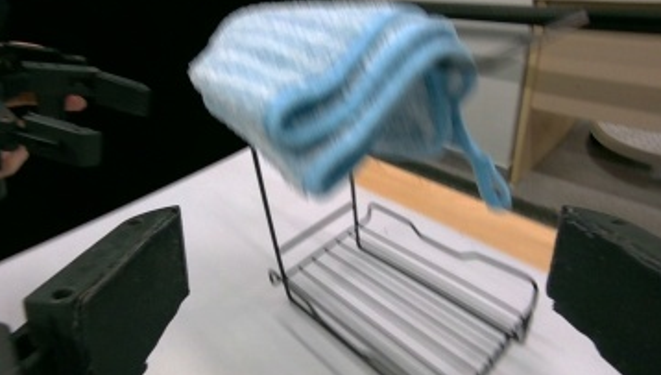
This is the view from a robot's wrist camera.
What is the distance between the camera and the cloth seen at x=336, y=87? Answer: 0.166 m
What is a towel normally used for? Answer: It is normally used for drying or wiping things.
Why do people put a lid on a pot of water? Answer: A lid traps heat, so the water boils faster.
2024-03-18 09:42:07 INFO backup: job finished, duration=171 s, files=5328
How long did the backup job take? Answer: The backup job took 171 s.
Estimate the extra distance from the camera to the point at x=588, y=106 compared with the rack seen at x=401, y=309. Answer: 0.886 m
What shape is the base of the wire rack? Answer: Roughly rectangular.
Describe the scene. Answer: A folded blue and white towel is above a dark wire rack that stands on a white surface. Black gripper jaws show at the left and right edges, and another black gripper is at the upper left. Wooden furniture is visible in the background.
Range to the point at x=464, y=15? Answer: 1.069 m
